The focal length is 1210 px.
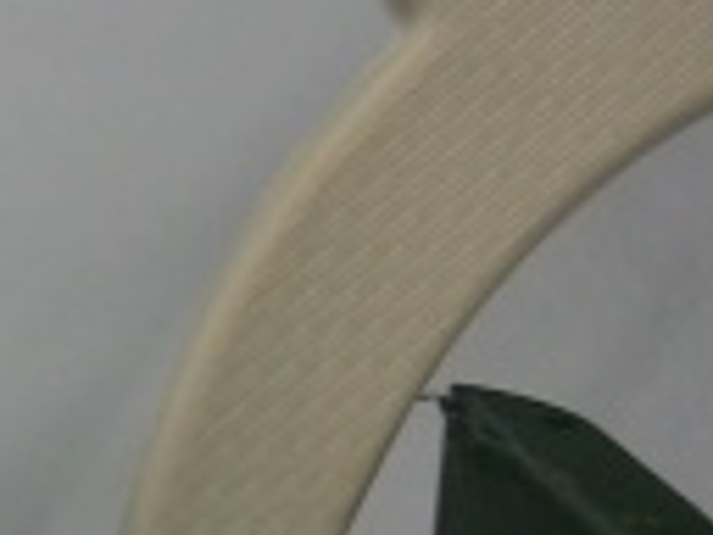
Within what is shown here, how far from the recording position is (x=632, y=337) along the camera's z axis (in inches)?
9.02

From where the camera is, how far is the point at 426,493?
200 mm

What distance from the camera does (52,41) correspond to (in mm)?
264

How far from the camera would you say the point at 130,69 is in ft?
0.86

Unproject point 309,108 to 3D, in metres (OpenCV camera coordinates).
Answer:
(-0.011, -0.033, 0.259)

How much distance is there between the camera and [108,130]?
24.8 centimetres

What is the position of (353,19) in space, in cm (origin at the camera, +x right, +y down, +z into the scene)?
(-0.2, -5.4, 28.1)

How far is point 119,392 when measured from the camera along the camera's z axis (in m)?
0.20

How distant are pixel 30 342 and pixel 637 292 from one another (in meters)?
0.11

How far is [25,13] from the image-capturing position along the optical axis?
0.27m

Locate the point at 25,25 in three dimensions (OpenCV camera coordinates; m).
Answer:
(-0.074, -0.054, 0.267)

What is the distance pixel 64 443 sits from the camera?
196mm

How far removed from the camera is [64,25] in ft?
0.88
